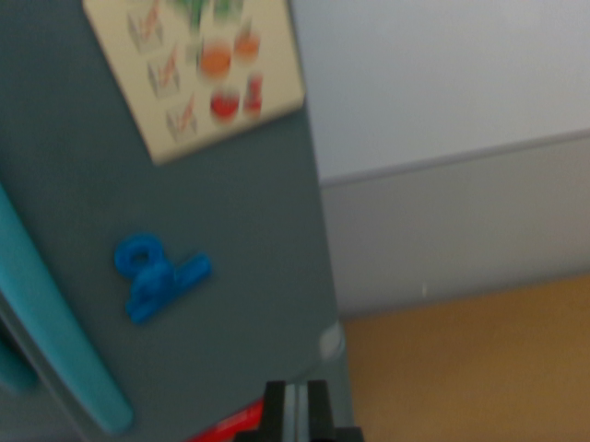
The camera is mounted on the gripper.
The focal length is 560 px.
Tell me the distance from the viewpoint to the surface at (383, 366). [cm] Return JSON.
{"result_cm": 53.1}
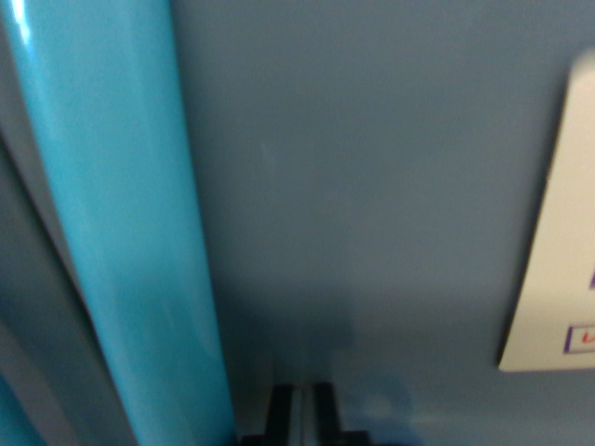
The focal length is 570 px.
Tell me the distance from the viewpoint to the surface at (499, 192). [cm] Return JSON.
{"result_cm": 13.0}
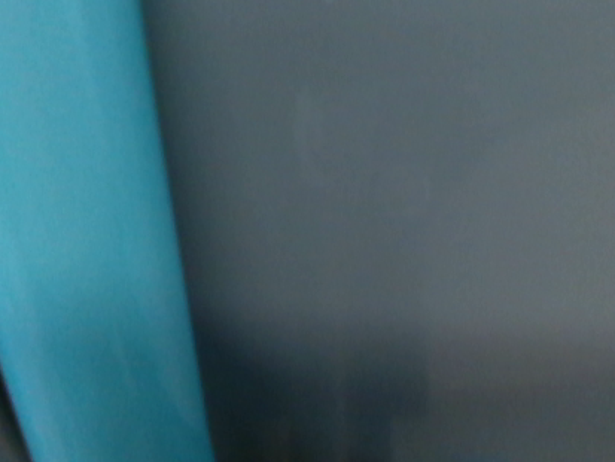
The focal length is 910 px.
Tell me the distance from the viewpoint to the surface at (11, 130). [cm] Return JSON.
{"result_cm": 10.6}
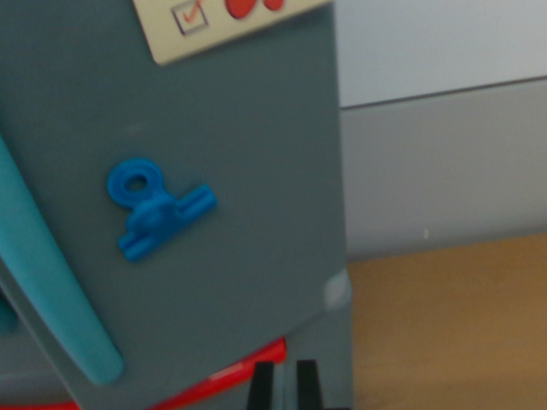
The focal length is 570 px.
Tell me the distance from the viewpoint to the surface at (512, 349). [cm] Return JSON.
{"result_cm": 45.4}
